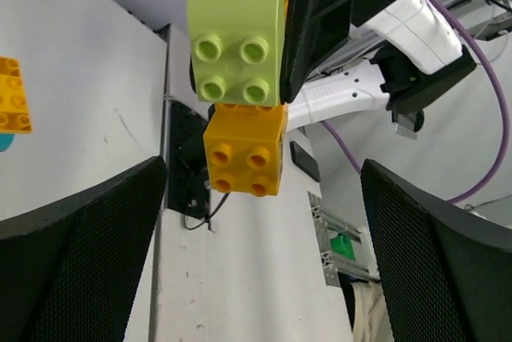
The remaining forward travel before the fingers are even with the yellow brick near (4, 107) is 9.1 centimeters.
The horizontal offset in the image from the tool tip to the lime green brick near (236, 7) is 0.7 centimeters to the left.
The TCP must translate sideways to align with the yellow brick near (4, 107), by 19.5 centimeters to the left.
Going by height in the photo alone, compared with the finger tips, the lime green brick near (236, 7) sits higher.
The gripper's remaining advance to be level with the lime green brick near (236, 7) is 2.2 centimeters.
